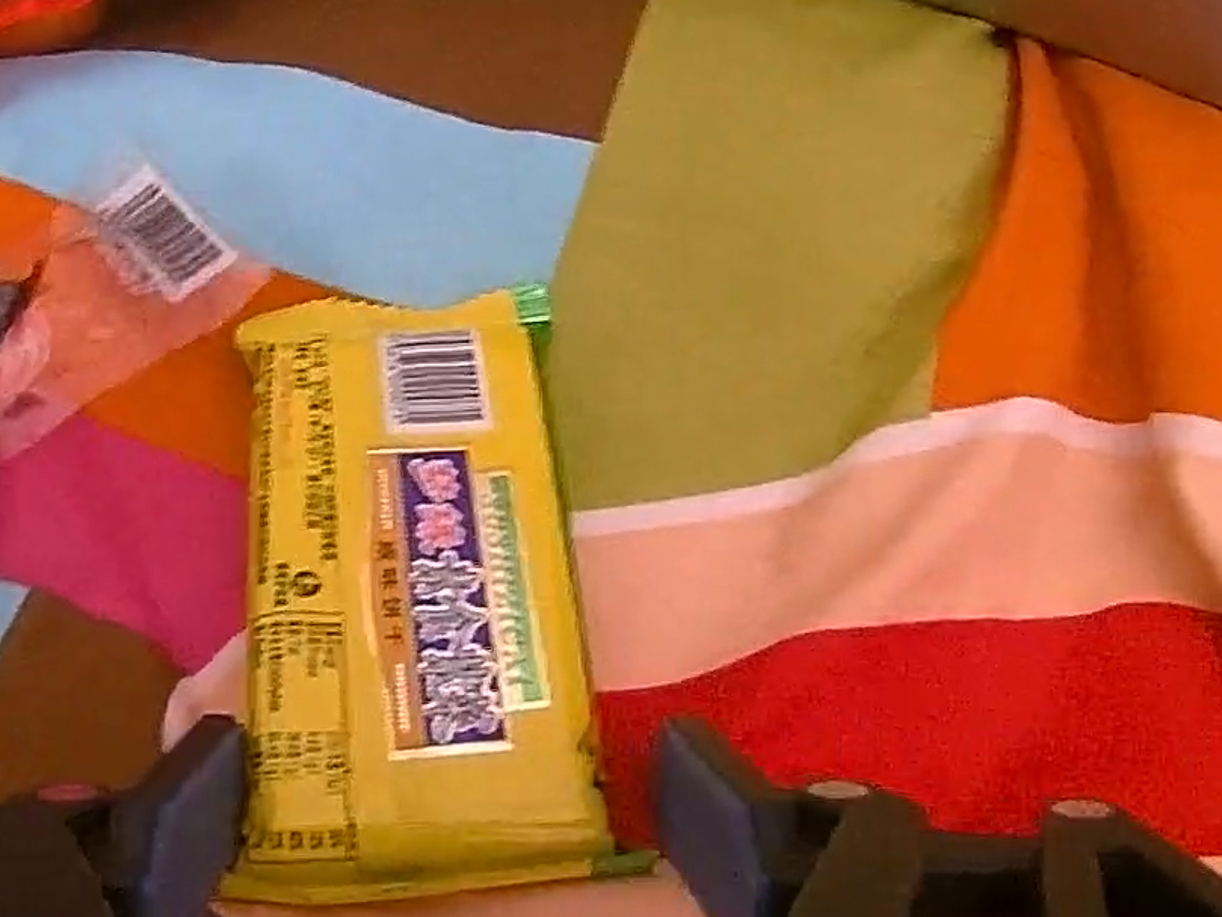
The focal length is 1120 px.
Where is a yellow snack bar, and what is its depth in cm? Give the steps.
Pixel: (419, 682)
Edges: (249, 610), (572, 578)
Span in the image = sqrt((572 - 249)**2 + (610 - 578)**2) = 325 px
Actual span ~ 4.9 cm
Depth = focal length * actual span / span in the image = 1120 * 4.9 / 325 = 16.9 cm
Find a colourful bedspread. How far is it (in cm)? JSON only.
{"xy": [1023, 437], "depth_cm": 17.7}
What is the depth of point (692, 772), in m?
0.12
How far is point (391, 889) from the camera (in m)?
0.14
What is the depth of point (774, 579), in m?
0.18
